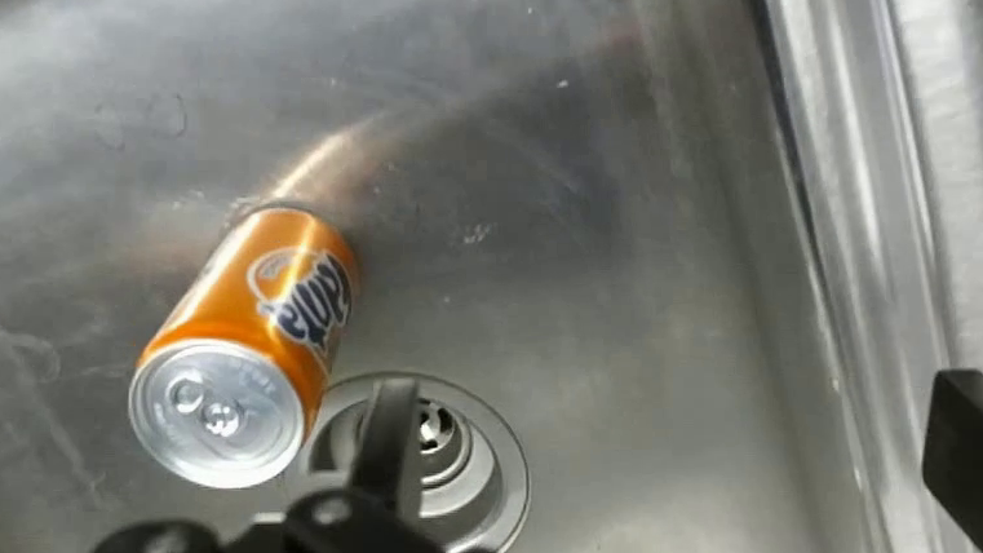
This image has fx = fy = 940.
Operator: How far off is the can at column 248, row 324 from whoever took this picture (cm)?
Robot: 28.7 cm.
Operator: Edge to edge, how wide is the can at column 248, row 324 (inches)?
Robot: 2.1 in.
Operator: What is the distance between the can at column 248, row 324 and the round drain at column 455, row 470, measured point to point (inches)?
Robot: 7.3 in.
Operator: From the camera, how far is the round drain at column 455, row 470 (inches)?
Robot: 17.6 in.
